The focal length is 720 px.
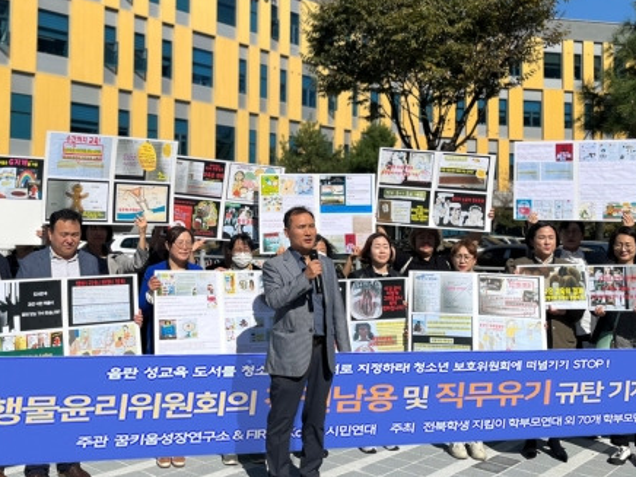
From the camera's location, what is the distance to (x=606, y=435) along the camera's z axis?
5965 mm

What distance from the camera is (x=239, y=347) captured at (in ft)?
17.6

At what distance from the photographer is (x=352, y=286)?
5.65m

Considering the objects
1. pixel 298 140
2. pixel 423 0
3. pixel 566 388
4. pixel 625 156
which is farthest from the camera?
pixel 298 140

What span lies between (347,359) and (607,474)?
7.17 feet

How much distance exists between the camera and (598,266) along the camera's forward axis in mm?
5917

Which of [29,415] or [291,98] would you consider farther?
[291,98]

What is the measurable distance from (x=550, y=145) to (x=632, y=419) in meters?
2.55

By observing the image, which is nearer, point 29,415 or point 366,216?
point 29,415

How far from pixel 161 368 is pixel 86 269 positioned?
0.91 metres

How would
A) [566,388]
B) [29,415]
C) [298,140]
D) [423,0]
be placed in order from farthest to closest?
[298,140], [423,0], [566,388], [29,415]

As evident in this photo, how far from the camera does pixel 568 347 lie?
19.8ft

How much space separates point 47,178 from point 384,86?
1248 centimetres

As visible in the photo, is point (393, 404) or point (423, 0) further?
point (423, 0)

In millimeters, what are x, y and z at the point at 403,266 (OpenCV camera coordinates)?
(737, 237, 6366)

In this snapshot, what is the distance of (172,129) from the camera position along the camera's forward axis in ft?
105

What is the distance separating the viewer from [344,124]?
138 ft

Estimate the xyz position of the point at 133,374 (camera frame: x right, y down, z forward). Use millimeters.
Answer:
(-1258, 923, 4913)

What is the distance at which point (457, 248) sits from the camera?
607 centimetres

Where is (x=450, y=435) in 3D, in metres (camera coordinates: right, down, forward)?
(0.99, 1.48, 5.62)

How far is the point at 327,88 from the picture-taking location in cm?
1800

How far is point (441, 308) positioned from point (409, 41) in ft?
36.5

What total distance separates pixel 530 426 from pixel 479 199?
210 centimetres
